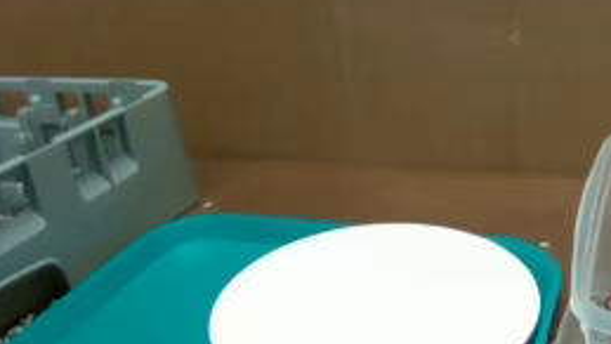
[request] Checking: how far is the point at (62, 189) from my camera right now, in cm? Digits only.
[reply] 53.7
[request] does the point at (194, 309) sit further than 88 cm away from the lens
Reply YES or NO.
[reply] NO
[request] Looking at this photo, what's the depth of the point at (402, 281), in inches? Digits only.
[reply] 18.4
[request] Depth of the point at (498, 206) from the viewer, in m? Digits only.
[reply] 0.574
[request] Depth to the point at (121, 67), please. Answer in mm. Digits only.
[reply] 770
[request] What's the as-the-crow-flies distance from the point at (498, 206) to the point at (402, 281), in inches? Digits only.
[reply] 5.7
